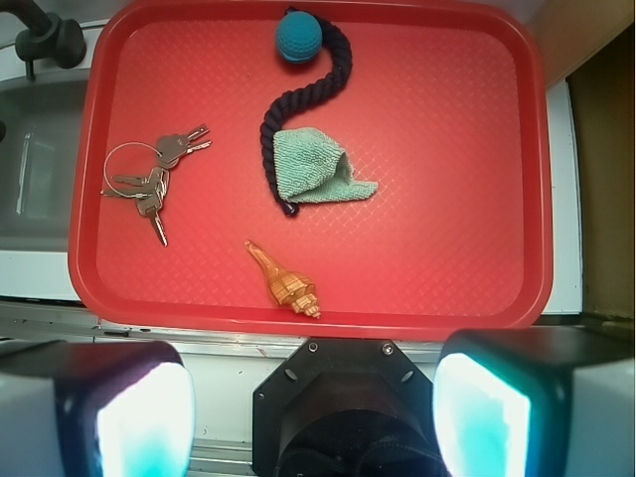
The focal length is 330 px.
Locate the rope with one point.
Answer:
[297,98]

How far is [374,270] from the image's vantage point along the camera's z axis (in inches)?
11.09

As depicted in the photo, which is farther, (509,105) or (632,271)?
(509,105)

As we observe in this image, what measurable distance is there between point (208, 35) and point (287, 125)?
4.81 inches

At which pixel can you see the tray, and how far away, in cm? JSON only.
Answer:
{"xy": [477, 199], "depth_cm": 28.3}

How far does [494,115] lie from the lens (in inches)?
11.34

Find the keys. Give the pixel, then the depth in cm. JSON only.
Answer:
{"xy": [150, 179], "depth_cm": 29.3}

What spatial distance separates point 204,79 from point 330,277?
0.218m

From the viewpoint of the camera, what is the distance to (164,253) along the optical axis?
0.951ft

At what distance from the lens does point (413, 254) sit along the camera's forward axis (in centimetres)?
28.2

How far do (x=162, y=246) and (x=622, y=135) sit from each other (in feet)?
1.313

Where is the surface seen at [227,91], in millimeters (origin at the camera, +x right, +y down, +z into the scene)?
(-69, -140, 299)

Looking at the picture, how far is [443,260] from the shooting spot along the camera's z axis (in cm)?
28.0

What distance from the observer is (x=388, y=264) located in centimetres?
28.2

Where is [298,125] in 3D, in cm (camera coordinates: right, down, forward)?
(-0.3, -10.6, 29.4)

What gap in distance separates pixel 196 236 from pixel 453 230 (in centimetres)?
22.6

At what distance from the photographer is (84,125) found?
11.46 inches

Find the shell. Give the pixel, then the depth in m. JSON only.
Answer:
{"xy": [286, 284], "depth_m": 0.265}

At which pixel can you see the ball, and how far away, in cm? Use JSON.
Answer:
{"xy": [299, 37], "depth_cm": 27.0}

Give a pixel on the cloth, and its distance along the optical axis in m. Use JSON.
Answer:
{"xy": [316, 169], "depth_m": 0.251}

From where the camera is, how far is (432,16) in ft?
0.948
